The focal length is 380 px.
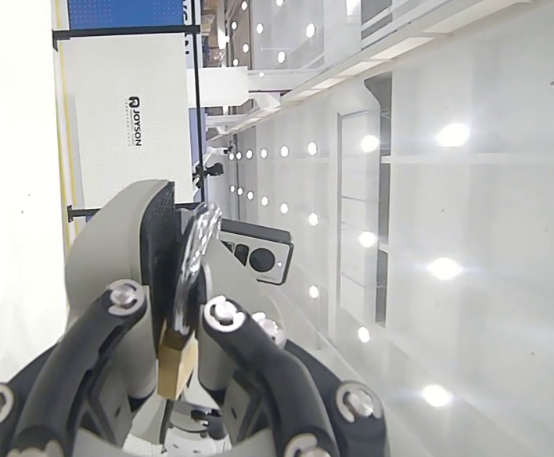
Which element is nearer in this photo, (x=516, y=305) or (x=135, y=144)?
(x=135, y=144)

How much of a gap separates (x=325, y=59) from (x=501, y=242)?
5.603 m

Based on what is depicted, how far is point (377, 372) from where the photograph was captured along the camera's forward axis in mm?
10796

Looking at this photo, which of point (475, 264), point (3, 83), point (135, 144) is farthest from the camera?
point (475, 264)

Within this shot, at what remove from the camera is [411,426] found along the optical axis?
32.994 feet

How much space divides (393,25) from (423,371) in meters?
7.764

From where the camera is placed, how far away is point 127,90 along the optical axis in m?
2.828

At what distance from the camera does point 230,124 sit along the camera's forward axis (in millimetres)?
11121

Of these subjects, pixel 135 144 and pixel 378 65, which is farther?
pixel 378 65

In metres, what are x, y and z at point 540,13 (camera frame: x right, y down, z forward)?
(4.279, -3.496, 6.759)

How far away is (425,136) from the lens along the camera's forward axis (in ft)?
29.397

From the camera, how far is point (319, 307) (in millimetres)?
11480

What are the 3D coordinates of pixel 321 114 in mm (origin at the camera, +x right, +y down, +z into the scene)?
(1179, -3099, 10632)

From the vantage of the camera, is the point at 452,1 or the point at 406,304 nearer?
the point at 452,1

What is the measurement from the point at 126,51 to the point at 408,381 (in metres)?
9.877

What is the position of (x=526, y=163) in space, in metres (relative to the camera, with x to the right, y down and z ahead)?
(4.256, -1.134, 7.390)

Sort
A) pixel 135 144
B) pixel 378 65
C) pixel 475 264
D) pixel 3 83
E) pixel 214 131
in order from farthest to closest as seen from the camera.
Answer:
pixel 214 131 → pixel 378 65 → pixel 475 264 → pixel 135 144 → pixel 3 83

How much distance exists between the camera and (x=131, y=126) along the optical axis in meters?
2.902

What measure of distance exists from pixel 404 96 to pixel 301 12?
3492mm

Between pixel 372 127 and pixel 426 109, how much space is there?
4.398 ft

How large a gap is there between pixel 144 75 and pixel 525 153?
696.4 cm

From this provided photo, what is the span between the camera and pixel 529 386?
304.06 inches

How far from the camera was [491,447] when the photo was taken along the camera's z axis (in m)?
8.423
